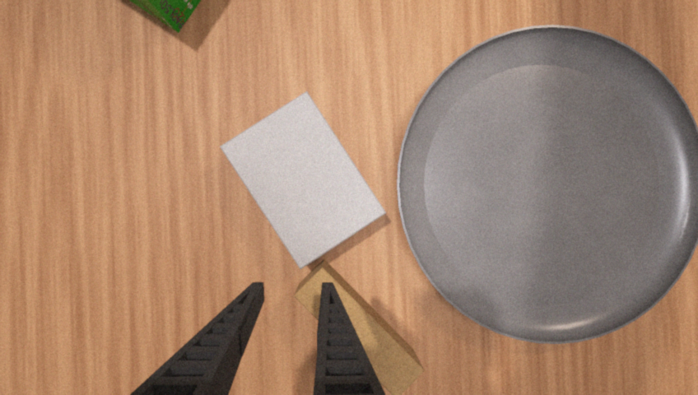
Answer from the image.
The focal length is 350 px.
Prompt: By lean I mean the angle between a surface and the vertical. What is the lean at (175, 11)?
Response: 0°

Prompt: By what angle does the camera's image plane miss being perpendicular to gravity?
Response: 2°

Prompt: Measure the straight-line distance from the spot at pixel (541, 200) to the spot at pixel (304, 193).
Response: 6.2 in

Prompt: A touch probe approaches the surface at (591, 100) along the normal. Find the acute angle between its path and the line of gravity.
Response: 0°

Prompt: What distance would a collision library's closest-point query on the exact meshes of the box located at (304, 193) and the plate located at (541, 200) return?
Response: 0.4 in

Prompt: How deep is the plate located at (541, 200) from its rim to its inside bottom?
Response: 0.5 in

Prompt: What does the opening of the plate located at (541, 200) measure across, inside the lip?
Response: 7.9 in

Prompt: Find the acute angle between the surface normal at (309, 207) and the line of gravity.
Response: 0°

